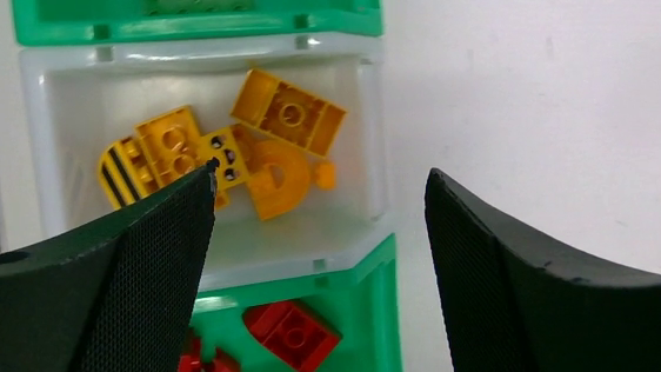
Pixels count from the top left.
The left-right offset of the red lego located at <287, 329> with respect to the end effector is 2.5 centimetres to the left.
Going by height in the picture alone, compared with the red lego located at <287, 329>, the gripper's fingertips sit higher.
